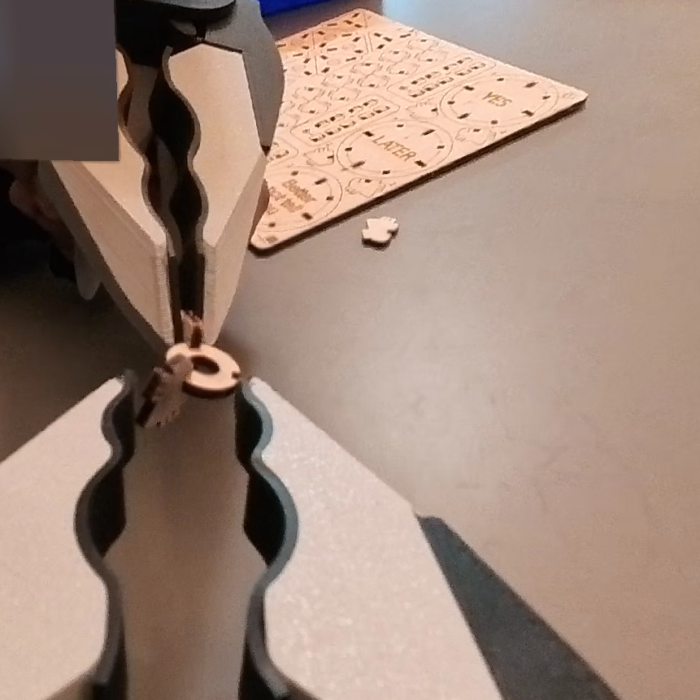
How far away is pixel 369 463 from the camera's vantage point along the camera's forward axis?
21.6 cm

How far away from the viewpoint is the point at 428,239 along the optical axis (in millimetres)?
300

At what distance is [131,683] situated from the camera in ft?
0.53

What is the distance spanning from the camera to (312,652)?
0.231 ft

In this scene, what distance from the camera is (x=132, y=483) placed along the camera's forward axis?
8.25 inches

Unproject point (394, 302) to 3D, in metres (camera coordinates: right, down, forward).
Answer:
(0.015, -0.016, 0.272)

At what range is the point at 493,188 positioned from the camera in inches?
12.75

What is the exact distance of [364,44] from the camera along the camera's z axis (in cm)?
43.8

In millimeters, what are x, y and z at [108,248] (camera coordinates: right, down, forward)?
(-58, -24, 153)

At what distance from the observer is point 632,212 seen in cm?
30.6

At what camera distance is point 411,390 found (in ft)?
0.78
